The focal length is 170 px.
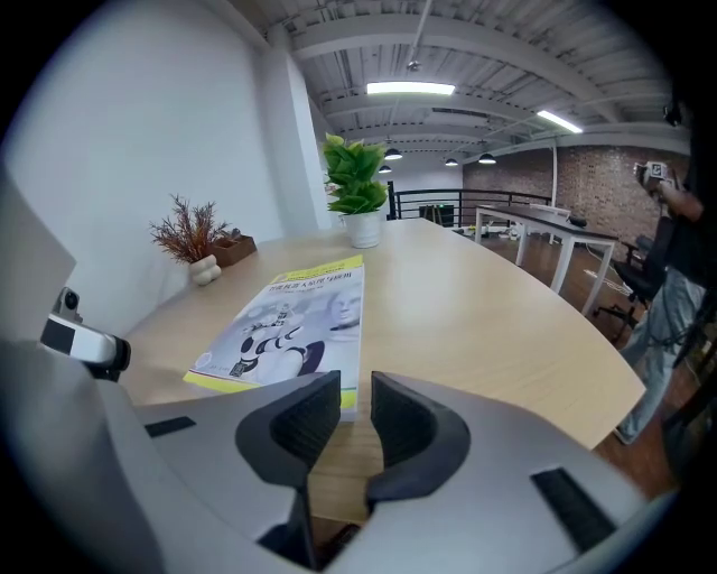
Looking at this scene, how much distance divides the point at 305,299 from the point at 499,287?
0.933 ft

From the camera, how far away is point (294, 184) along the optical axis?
1234mm

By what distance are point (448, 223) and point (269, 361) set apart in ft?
13.45

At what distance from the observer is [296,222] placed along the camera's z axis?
1.37m

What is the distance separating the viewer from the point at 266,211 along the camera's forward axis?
1085 millimetres

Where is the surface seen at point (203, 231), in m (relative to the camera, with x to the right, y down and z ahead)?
(-0.461, -0.179, 0.398)

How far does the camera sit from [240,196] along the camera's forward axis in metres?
0.82

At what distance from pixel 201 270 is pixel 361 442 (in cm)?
62.2

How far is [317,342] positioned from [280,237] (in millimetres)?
1348

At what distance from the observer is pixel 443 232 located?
51.9cm

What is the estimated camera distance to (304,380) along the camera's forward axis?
92mm

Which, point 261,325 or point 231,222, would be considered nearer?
point 261,325

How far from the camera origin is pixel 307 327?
0.17 meters

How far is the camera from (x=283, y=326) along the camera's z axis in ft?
0.59

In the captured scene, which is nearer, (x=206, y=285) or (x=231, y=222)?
(x=206, y=285)

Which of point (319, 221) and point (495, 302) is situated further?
point (319, 221)

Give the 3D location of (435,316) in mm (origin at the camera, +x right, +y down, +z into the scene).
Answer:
(94, 31, 186)
